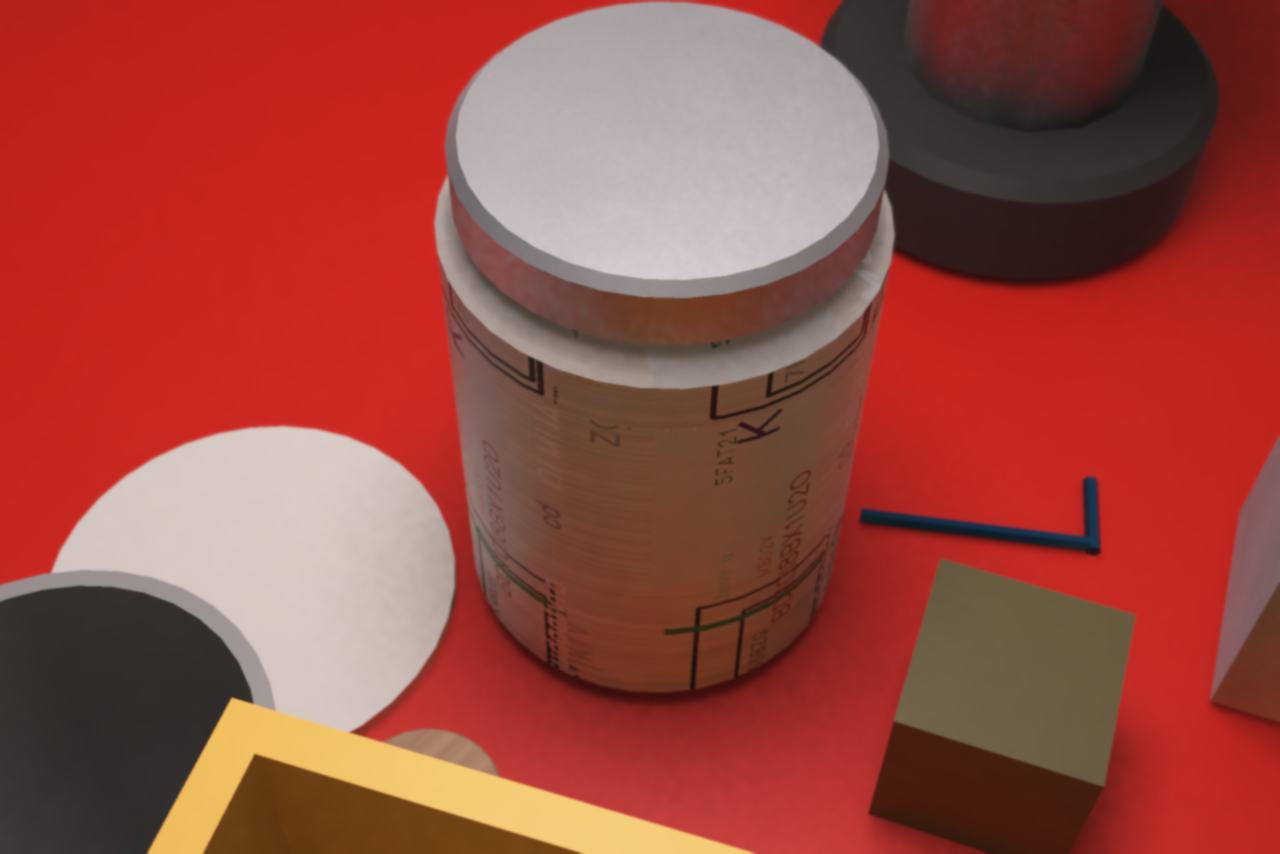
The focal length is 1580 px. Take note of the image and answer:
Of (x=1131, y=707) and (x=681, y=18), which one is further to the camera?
(x=1131, y=707)

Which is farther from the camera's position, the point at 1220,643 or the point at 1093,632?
the point at 1220,643

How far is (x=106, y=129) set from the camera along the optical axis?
45.9cm

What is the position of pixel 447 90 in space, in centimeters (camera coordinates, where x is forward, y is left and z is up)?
(47.2, 5.7, 10.0)

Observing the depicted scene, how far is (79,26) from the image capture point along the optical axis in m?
0.489

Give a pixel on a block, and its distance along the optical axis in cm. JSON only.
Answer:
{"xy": [1004, 715], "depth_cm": 29.7}

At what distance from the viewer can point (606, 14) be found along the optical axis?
291 millimetres

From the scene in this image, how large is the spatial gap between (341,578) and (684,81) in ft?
0.471

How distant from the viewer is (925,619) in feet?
1.017

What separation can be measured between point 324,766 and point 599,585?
11.3 centimetres

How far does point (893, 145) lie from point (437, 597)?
165 mm

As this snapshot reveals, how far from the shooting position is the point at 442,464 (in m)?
0.383

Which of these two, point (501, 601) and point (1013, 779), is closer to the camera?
point (1013, 779)

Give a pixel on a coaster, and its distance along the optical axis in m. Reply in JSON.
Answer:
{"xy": [292, 560], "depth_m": 0.359}

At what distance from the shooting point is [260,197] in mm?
441

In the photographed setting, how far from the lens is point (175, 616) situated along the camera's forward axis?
25.4cm

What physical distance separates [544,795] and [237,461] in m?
0.202

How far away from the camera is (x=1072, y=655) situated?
1.002ft

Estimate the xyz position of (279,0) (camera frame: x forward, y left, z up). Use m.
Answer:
(0.499, 0.113, 0.134)
